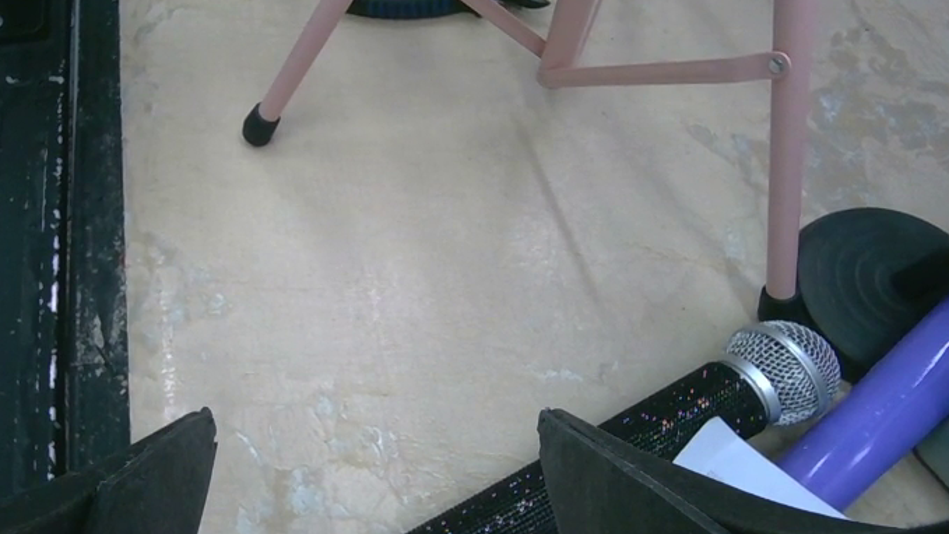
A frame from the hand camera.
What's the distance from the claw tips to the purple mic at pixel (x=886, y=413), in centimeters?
It measures 26 centimeters.
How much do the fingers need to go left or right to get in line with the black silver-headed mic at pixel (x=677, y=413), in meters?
Something like 0.14 meters to the right.
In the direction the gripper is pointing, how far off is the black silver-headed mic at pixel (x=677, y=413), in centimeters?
Still 8 centimeters.
